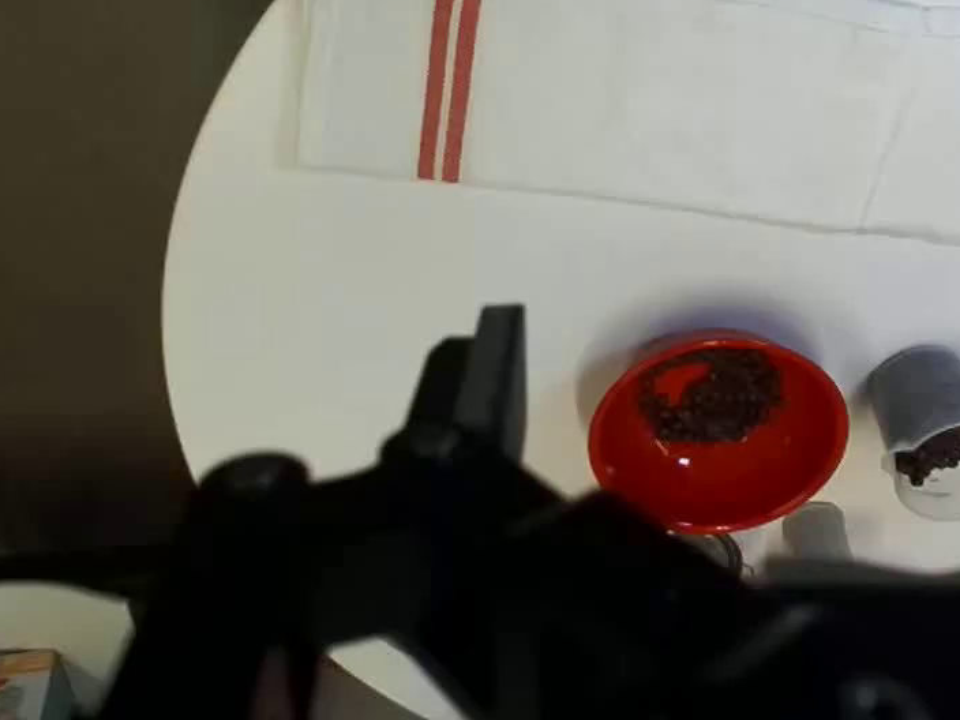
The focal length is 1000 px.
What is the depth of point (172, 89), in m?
1.361
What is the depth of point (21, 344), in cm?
158.6
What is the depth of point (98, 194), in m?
1.446
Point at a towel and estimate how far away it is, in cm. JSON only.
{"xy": [524, 70], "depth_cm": 55.6}
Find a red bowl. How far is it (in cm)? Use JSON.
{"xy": [705, 486], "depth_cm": 69.5}
